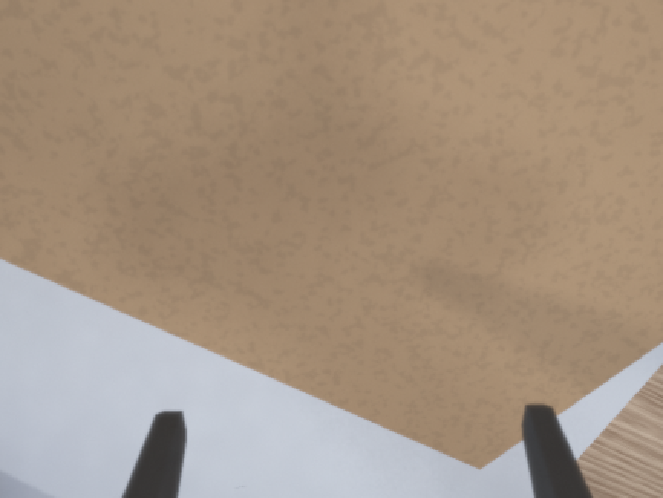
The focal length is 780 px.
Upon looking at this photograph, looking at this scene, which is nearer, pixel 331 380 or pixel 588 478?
pixel 331 380

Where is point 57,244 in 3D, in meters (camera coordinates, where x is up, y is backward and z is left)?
(0.001, -0.198, 0.069)

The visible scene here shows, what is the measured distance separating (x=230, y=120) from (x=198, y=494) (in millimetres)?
205

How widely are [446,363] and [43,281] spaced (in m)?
0.13

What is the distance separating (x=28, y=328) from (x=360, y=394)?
114mm

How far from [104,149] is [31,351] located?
0.12 metres

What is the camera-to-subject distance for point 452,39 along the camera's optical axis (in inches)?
6.39

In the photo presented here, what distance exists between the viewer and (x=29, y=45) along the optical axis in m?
0.16

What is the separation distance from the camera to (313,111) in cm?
17.3

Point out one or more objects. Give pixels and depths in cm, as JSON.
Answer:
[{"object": "box", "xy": [369, 167], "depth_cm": 18.3}]

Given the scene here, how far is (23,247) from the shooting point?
0.20 metres

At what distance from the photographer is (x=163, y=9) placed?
15.8cm

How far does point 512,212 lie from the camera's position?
0.630 feet

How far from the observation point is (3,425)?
0.30m

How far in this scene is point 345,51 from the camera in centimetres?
16.4

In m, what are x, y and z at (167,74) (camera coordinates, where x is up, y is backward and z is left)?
(0.037, -0.167, 0.035)
